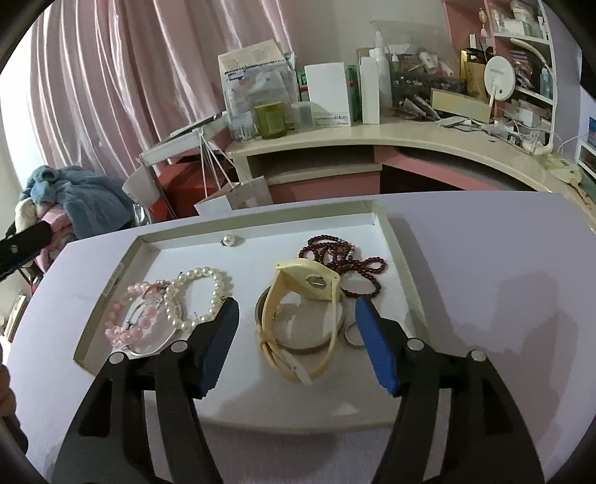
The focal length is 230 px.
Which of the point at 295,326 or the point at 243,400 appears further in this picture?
the point at 295,326

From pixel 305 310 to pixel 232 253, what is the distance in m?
0.107

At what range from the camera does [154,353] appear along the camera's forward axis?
15.4 cm

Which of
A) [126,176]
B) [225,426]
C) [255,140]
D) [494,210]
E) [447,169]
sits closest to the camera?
[225,426]

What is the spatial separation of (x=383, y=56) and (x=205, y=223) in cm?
78.4

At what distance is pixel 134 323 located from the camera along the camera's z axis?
0.591ft

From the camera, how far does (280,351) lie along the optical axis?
12.1 centimetres

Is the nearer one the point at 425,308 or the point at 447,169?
the point at 425,308

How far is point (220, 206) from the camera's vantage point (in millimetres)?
536

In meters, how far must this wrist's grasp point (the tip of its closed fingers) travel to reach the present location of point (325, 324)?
0.041

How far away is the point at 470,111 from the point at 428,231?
26.44 inches

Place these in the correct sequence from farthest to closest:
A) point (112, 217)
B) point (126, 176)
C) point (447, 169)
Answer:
point (126, 176) > point (112, 217) > point (447, 169)

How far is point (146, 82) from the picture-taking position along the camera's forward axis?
2.024ft

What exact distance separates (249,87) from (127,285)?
0.555 metres

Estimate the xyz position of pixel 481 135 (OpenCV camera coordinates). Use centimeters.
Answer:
(53.6, -31.0, 45.2)

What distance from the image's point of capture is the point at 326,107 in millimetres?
546

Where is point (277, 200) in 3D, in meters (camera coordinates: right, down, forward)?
(-0.057, -0.116, 0.641)

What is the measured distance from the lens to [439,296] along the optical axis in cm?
15.4

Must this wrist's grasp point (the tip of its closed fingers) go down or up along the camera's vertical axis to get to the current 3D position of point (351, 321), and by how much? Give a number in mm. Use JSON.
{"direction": "down", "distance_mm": 20}

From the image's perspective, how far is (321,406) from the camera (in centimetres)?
11.4

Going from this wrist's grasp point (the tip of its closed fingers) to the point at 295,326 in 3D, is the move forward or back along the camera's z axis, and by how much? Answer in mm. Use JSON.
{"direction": "forward", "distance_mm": 31}

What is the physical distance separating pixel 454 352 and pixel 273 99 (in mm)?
651

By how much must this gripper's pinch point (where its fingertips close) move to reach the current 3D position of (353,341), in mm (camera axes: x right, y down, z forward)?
(37, 32, 14)

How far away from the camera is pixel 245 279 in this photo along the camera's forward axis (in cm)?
20.5

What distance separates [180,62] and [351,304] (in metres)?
0.974

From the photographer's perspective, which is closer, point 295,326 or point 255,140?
point 295,326

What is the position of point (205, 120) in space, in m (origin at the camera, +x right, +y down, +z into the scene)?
(-0.247, -0.327, 0.522)
